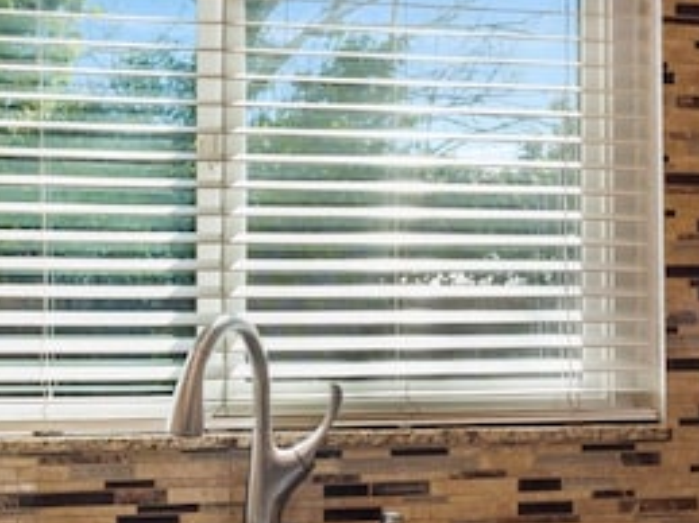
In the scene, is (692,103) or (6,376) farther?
(692,103)

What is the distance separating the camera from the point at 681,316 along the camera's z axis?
164 cm

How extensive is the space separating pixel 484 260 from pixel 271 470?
517mm

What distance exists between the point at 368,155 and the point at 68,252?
50cm

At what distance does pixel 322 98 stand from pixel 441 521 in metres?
0.69

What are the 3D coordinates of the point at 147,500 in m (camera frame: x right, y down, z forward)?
(-0.30, 0.35, 1.37)

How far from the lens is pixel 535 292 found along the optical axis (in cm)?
160

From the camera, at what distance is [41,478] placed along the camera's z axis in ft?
4.37

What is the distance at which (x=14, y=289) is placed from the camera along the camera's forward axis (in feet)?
4.48

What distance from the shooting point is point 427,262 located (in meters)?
1.56

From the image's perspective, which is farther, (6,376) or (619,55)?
(619,55)

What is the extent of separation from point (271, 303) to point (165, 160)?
274mm

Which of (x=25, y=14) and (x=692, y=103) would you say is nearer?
(x=25, y=14)

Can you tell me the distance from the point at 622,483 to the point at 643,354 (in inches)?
8.8

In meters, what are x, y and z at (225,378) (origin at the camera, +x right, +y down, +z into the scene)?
(-0.19, 0.18, 1.46)

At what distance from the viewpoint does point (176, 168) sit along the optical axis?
1473mm

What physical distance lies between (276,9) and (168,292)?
48 centimetres

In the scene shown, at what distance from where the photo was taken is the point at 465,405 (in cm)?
158

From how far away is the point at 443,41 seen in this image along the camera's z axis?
62.8 inches

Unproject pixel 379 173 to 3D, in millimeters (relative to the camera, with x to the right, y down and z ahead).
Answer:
(43, -140, 1560)

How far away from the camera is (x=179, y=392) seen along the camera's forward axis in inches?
46.8
